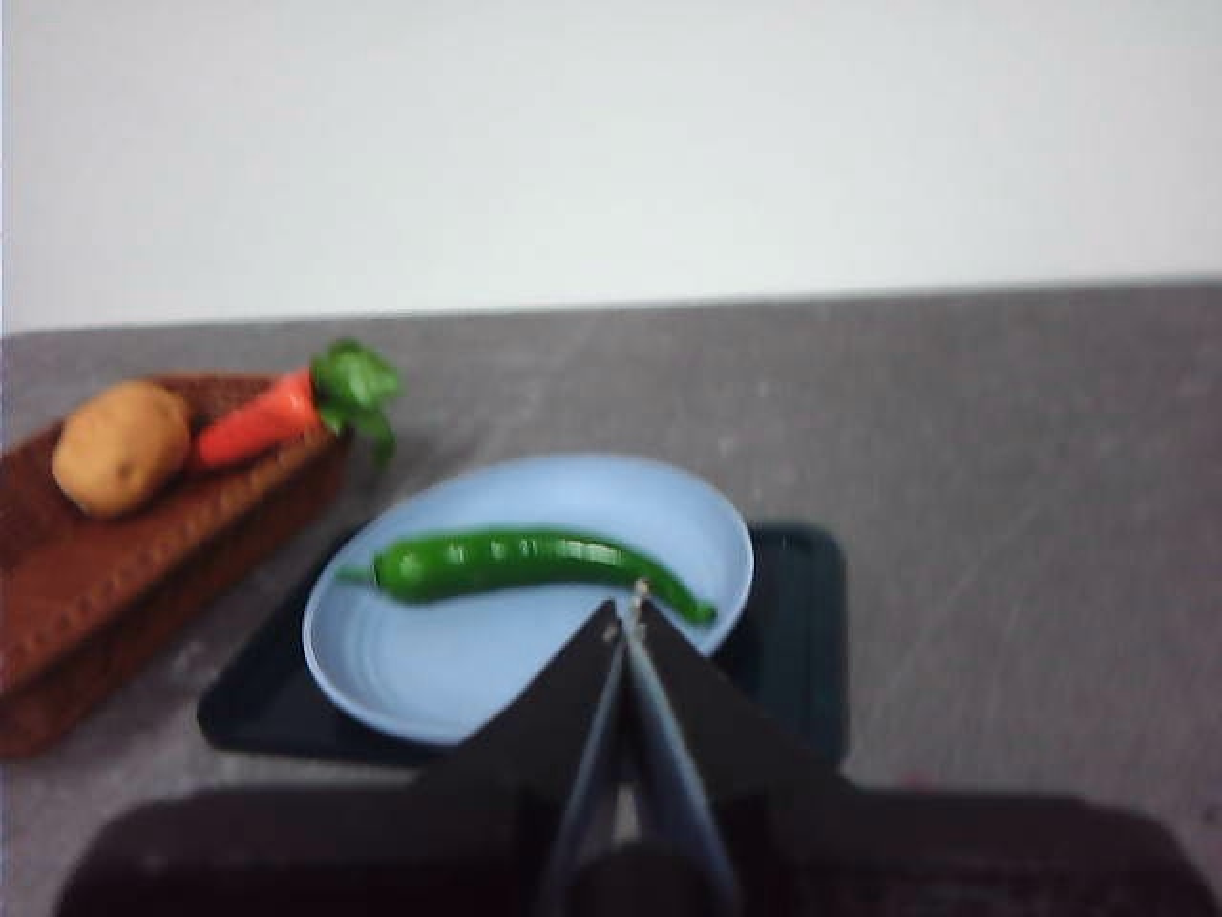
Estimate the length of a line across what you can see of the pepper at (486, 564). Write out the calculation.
True span ≈ 14.4 cm
Opposite edges: (374, 556), (681, 580)
Span in the image = √((681 − 374)² + (580 − 556)²) = 308 px
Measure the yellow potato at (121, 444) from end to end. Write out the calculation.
True span ≈ 7.9 cm
Opposite edges: (69, 497), (171, 394)
Span in the image = √((171 − 69)² + (497 − 394)²) = 145 px
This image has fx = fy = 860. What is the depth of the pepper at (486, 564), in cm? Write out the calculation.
Distance from the camera = focal length × true span / span in the image = 860 × 14.4 / 308 = 40.2 cm
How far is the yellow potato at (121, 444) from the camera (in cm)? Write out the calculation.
Distance from the camera = focal length × true span / span in the image = 860 × 7.9 / 145 = 46.9 cm
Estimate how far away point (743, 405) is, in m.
0.57
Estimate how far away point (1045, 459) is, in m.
0.47
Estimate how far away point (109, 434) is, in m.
0.48
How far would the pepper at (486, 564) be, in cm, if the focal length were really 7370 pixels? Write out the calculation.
Distance from the camera = focal length × true span / span in the image = 7370 × 14.4 / 308 = 344.6 cm
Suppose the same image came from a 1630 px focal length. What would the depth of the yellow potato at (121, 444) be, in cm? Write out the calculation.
Distance from the camera = focal length × true span / span in the image = 1630 × 7.9 / 145 = 88.8 cm
